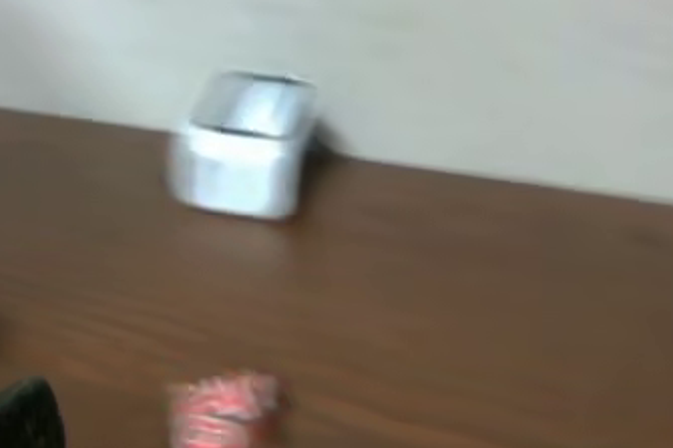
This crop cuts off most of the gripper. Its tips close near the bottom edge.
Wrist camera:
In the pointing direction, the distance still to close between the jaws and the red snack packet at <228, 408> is 16.4 cm.
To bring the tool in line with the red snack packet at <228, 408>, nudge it left.
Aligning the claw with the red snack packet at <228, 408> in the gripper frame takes 7.1 cm left and 15.2 cm down.
